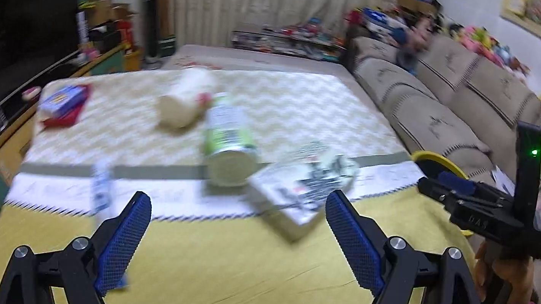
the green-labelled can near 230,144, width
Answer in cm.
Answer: It's about 5.1 centimeters across.
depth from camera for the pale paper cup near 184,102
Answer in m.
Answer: The pale paper cup near 184,102 sits about 0.291 meters away.
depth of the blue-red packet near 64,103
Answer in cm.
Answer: Maybe 29.9 centimeters.
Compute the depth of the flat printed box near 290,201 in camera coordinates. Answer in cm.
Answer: It's about 20.1 centimeters away.
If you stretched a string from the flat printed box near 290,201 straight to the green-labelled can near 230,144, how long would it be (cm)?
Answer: 7.7 centimeters or so.
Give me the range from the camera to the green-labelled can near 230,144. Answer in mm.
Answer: Its depth is about 222 millimeters.
